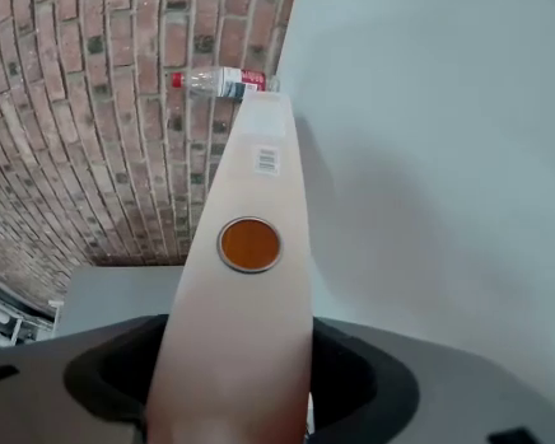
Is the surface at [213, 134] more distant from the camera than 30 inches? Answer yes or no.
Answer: no
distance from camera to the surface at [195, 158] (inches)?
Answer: 19.5
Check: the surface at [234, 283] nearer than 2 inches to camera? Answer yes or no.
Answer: no
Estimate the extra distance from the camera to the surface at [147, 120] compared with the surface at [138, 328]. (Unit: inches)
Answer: 12.3
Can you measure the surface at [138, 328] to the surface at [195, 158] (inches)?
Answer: 20.7
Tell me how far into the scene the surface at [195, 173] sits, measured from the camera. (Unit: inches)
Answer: 21.0
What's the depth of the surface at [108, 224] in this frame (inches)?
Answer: 21.6
